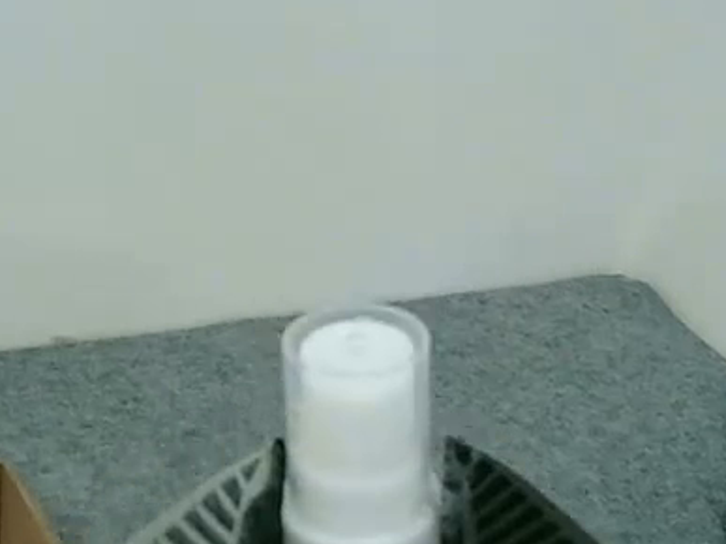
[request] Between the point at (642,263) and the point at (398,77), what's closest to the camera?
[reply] The point at (398,77)
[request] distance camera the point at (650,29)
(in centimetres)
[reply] Approx. 67.6 cm
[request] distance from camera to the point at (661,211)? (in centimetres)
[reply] Approx. 81.5 cm
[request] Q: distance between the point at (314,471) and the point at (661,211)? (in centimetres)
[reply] Approx. 76.4 cm
